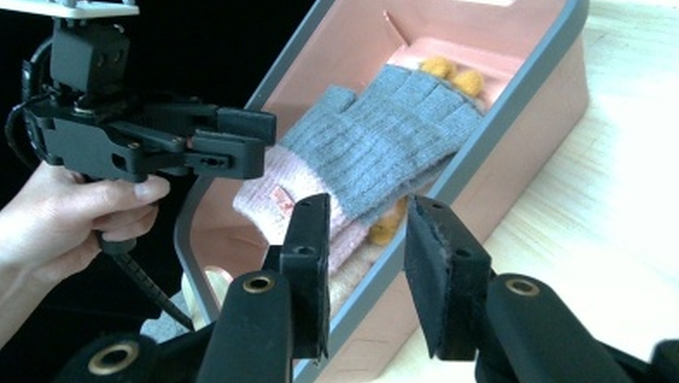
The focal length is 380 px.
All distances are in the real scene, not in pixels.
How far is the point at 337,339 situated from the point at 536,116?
144 mm

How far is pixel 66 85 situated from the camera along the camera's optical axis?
209 millimetres

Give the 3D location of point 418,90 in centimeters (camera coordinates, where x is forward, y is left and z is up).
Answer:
(25.0, -5.2, 6.7)

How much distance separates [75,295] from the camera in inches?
45.44

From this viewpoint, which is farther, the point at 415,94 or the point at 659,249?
the point at 415,94

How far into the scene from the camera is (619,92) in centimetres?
21.9

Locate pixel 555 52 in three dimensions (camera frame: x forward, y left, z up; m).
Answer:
(0.162, -0.092, 0.059)

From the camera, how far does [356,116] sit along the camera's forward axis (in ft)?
0.833

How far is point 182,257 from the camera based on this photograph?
0.279 m

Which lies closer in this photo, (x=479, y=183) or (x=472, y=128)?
(x=479, y=183)

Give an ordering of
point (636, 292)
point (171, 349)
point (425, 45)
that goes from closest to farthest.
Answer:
1. point (171, 349)
2. point (636, 292)
3. point (425, 45)

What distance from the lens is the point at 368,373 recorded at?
0.748 ft

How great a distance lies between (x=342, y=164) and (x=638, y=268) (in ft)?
0.528

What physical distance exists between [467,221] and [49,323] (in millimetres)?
1421

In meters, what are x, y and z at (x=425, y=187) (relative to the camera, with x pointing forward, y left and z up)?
(0.225, -0.051, 0.003)

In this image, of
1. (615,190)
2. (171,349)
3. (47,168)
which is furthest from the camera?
(47,168)

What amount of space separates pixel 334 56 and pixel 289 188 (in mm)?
141

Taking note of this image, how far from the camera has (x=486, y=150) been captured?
0.168 meters

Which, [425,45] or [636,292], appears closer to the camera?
[636,292]

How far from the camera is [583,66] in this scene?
199mm

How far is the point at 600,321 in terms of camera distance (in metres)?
0.185

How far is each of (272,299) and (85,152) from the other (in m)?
0.191

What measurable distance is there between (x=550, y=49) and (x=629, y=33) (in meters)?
0.116
